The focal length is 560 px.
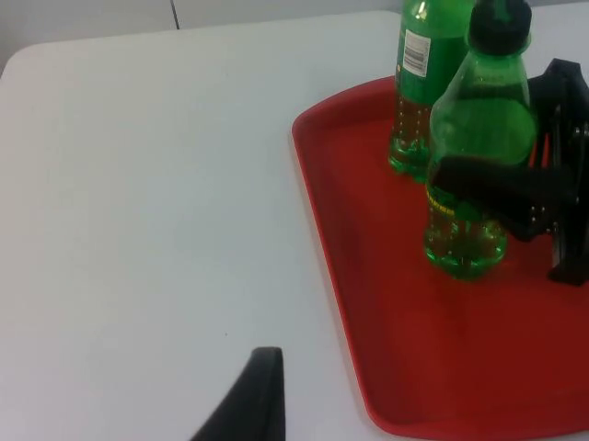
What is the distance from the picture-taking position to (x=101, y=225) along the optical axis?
1.702 feet

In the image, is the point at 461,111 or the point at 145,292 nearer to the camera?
the point at 461,111

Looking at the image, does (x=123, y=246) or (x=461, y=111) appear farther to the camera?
(x=123, y=246)

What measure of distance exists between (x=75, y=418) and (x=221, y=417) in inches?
14.33

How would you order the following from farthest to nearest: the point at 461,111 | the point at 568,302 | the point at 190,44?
the point at 190,44 → the point at 568,302 → the point at 461,111

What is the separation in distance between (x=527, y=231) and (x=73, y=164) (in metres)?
0.44

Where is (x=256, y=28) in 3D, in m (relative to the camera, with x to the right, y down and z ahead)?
(-0.053, -0.258, 0.725)

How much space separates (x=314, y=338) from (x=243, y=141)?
241 millimetres

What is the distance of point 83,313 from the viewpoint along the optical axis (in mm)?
459

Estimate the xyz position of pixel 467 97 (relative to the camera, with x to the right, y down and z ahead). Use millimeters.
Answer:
(104, -82, 350)

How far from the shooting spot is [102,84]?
66.0 centimetres

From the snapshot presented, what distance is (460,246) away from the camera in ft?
1.45

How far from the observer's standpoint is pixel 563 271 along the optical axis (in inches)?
13.56

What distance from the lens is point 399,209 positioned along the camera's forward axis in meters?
0.52

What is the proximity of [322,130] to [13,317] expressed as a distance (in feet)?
1.10

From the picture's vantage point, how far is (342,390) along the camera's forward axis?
408 millimetres

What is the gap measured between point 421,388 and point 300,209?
19.6cm

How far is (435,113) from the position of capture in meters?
0.38

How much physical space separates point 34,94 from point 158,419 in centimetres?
43.4

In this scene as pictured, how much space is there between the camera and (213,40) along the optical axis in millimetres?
710

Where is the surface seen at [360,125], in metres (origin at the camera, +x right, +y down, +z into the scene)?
(0.066, -0.111, 0.595)

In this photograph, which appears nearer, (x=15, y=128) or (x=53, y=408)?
(x=53, y=408)

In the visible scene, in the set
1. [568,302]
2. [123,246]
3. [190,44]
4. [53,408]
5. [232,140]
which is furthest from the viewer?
[190,44]
